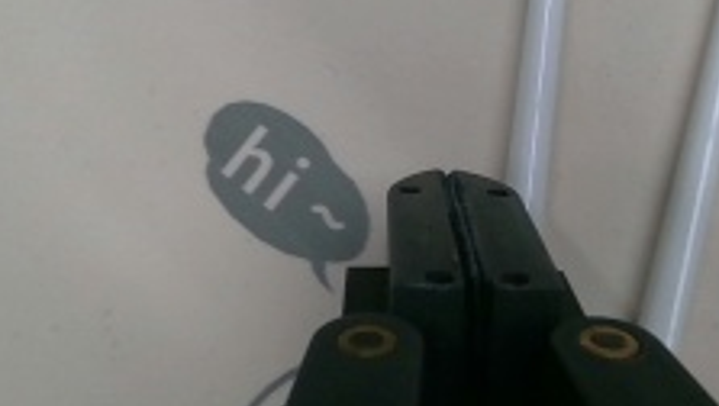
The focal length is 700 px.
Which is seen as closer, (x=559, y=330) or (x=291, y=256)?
(x=559, y=330)

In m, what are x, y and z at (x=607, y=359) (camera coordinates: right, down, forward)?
(0.024, 0.015, 0.066)

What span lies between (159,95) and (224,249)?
28 millimetres

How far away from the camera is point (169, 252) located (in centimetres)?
11.3

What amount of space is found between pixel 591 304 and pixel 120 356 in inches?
2.94

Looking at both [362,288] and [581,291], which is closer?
[362,288]

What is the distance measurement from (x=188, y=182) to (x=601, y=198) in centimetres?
6.7

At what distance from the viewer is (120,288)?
0.113m

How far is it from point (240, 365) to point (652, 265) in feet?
0.221

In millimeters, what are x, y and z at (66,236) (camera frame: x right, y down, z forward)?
(-47, 5, 114)

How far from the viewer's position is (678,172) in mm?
112

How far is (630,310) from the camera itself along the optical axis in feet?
0.360

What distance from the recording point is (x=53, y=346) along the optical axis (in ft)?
0.367

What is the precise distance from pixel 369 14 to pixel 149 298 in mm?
59

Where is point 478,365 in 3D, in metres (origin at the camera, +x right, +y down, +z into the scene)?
(0.013, 0.018, 0.077)

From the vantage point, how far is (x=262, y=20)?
0.389 ft

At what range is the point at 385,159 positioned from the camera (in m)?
0.114

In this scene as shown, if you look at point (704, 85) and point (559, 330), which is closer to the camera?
point (559, 330)

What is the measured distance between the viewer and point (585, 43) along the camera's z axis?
11.6cm

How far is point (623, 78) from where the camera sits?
0.115 m

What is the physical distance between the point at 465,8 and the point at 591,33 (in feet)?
0.071
